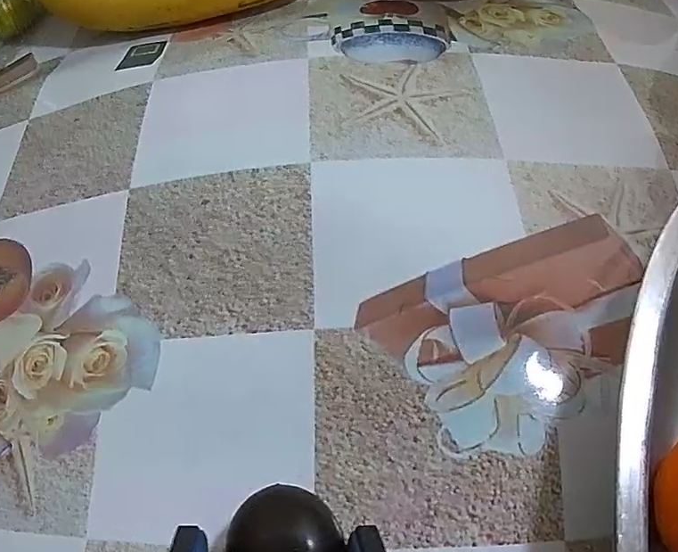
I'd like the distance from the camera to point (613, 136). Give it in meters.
0.185m

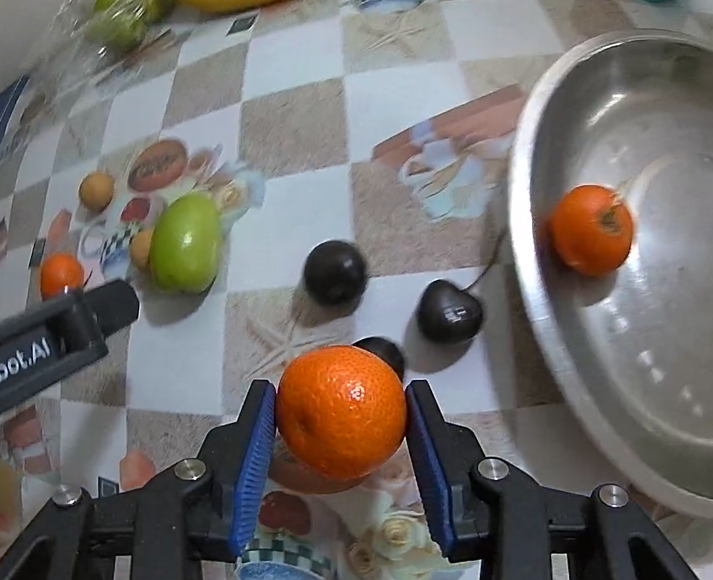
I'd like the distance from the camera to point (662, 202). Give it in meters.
0.158m

